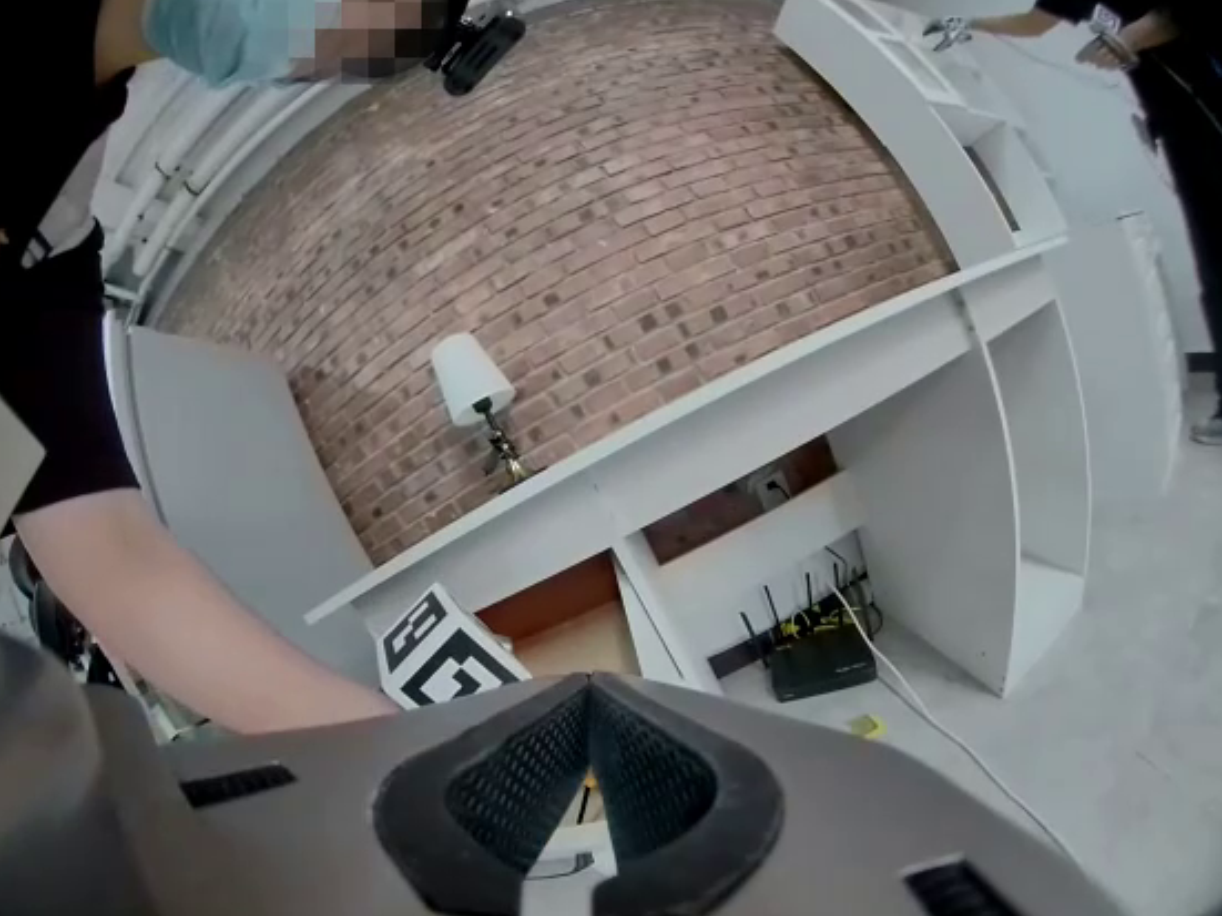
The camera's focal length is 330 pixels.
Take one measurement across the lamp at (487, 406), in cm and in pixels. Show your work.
True size: about 14.4 cm
Endpoints: (462, 425), (513, 389)
Size in the image = sqrt((513 - 462)^2 + (425 - 389)^2) = 62 px
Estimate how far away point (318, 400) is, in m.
0.874
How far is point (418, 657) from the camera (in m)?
0.168
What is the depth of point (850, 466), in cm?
68.5
